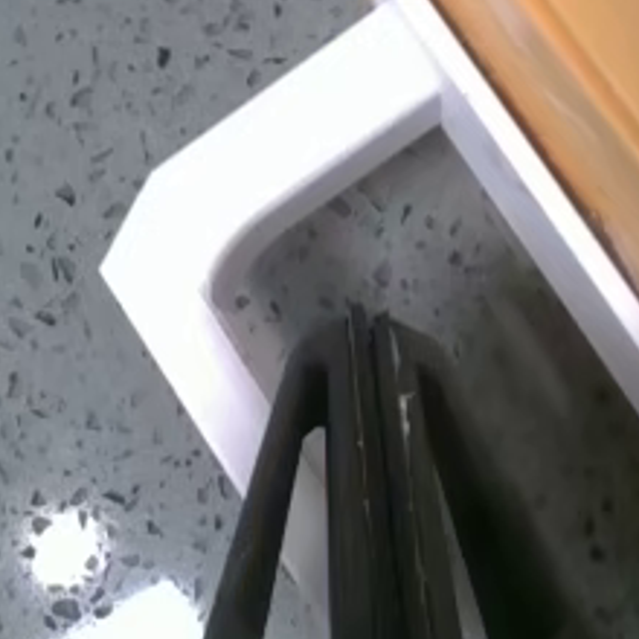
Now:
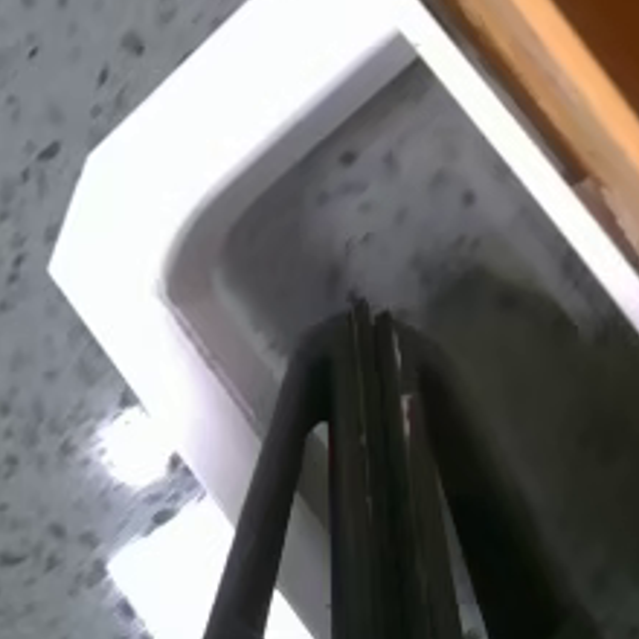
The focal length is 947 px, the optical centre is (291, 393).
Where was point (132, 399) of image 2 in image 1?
[42, 498]
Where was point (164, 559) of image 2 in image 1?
out of view
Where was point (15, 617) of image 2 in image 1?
out of view
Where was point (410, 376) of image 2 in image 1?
on the gripper
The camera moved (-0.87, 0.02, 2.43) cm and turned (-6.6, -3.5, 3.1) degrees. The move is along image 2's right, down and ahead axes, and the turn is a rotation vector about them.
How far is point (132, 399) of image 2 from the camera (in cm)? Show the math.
Same point in image 1: (42, 498)
Lens distortion: small
Corrected for the turn = (42, 498) rotated by (6.6, 3.5, -3.1) degrees = (107, 399)
Disparity in x = 107 − 132 = -25 px
Pixels from centre = 107 − 291 = -184 px
Depth = (focal length × move right − pixels from centre × move ahead) / disparity = (947 × (-0.87) − (-184) × 2.43) / (-25) = (-823.89 − (-447.12)) / (-25) = -376.77 / (-25) = 15.1 cm
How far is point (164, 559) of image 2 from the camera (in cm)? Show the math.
Same point in image 1: out of view, so can't triangulate
Estimated depth ≈ 15.9 cm
